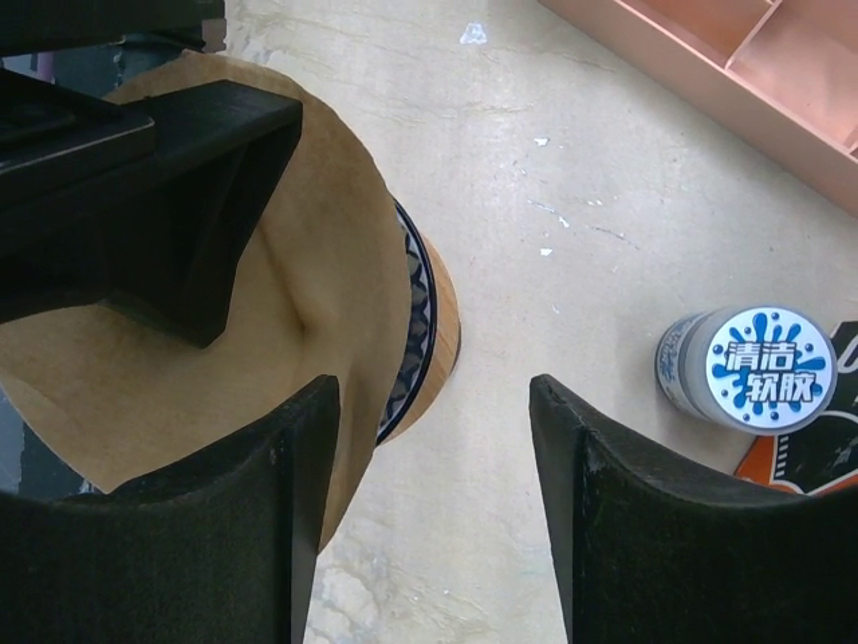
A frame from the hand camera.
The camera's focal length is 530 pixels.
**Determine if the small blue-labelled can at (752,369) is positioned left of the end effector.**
No.

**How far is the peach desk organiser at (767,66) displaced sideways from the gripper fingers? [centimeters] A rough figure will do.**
19 cm right.

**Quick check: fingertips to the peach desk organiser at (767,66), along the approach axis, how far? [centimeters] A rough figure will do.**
22 cm.

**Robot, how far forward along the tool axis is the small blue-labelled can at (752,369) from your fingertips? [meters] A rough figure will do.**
0.06 m.

